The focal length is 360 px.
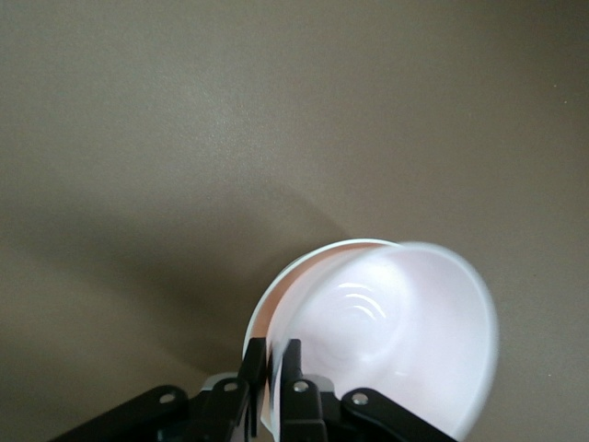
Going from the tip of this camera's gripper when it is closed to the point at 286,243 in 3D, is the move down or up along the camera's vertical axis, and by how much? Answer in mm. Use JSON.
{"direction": "up", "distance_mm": 51}

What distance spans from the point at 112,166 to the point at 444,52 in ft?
0.699

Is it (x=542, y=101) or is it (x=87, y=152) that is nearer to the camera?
(x=87, y=152)

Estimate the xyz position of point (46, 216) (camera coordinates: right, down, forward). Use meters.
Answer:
(-0.135, -0.004, 0.191)

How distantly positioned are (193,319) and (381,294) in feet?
0.362

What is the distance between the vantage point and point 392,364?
7.51 inches

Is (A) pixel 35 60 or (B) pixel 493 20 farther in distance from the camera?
(B) pixel 493 20

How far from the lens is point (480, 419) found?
0.258 metres

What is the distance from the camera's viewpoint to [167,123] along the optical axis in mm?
199

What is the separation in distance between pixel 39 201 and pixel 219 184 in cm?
9.6

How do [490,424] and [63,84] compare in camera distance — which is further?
[490,424]

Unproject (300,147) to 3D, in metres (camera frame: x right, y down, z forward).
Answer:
(0.002, -0.046, 0.215)

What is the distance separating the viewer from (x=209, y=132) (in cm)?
20.3

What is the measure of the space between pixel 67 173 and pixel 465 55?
0.250 metres

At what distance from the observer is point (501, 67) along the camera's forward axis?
236 mm

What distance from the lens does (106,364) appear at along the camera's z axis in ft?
0.670

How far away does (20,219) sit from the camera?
7.42 inches

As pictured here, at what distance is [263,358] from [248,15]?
0.183 meters

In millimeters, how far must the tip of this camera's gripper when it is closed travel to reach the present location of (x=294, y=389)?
50

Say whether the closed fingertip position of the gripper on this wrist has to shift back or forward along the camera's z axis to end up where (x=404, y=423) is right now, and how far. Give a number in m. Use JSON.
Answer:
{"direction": "back", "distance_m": 0.066}

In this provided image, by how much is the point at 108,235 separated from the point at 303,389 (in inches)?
5.63

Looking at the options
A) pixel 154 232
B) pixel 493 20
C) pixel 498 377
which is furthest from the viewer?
pixel 498 377

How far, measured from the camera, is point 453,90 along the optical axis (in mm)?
231

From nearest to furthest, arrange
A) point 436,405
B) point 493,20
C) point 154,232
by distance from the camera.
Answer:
1. point 436,405
2. point 154,232
3. point 493,20

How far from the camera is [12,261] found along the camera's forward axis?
0.190 metres

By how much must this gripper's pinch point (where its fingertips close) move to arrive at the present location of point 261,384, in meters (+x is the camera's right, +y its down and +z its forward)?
(-0.003, 0.000, -0.026)

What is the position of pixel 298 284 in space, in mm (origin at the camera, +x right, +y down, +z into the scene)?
(1, 30, 178)
